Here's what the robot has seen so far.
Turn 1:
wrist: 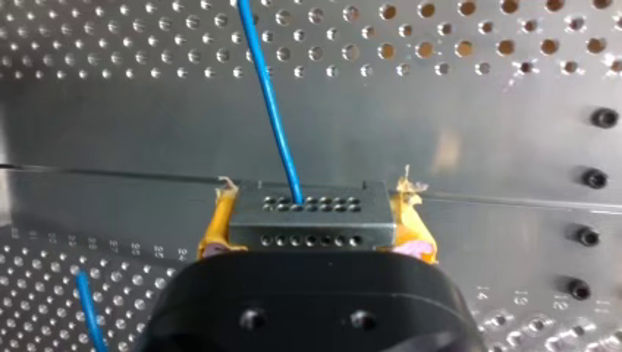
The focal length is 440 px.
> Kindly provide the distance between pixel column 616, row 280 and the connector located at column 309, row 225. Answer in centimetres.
They're about 20.3 centimeters apart.
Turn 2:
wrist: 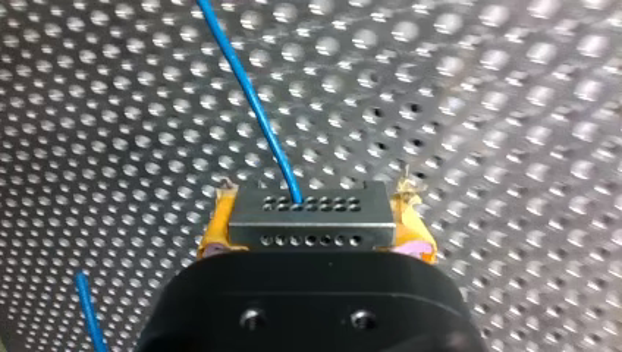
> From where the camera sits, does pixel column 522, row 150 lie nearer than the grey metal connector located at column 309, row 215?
No.
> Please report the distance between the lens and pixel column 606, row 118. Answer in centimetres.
About 20.2 centimeters.
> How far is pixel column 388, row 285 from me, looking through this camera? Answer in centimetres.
About 7.8 centimeters.
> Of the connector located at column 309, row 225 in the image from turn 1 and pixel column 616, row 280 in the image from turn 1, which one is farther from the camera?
Pixel column 616, row 280 in the image from turn 1 is deeper.
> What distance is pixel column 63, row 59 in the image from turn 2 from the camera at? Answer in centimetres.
About 28.9 centimeters.
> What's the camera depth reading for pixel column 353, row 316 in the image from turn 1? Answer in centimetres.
It's about 7.3 centimeters away.
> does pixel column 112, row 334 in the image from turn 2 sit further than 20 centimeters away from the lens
Yes.
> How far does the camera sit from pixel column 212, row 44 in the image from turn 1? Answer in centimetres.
Depth: 27.2 centimeters.
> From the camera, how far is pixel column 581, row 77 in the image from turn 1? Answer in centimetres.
Depth: 21.5 centimeters.
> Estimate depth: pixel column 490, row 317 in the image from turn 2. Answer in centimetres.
I'd estimate 27.0 centimeters.
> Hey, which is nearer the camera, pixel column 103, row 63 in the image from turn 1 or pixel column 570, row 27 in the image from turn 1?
It's pixel column 570, row 27 in the image from turn 1.
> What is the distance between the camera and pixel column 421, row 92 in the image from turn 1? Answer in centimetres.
Roughly 24.0 centimeters from the viewpoint.
